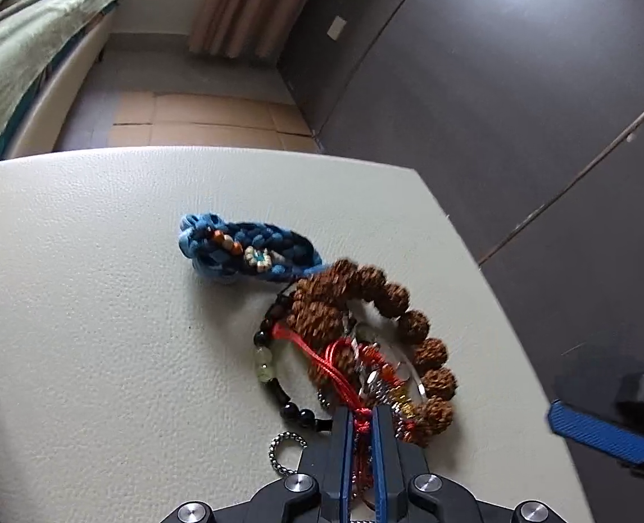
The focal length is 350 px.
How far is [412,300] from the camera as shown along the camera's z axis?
20.4 cm

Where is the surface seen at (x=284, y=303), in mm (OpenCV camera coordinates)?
(-17, 19, 159)

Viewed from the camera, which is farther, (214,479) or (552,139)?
(552,139)

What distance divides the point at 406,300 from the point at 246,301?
0.079 meters

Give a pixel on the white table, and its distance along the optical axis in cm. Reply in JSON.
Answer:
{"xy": [104, 328], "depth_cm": 12.4}

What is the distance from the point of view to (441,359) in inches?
6.42

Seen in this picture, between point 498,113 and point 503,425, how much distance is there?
632mm

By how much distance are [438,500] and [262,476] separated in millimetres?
77

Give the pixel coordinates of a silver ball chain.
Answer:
(284, 446)

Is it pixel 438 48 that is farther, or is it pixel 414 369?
pixel 438 48

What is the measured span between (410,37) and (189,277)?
0.934 metres

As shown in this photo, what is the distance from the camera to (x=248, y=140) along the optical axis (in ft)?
3.424

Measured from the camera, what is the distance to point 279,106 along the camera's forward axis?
126.5 centimetres

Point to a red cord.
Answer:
(340,362)

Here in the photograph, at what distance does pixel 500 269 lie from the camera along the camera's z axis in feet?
1.968

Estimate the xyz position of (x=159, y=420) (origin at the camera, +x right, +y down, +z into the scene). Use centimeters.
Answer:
(-6.4, 5.7, 11.1)

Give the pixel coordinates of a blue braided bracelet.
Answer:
(250, 255)

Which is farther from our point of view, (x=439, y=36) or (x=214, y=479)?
(x=439, y=36)

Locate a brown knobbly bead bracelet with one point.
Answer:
[397,306]

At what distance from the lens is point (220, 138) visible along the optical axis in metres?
0.997

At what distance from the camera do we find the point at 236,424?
12.2 cm

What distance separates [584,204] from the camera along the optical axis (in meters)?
0.451
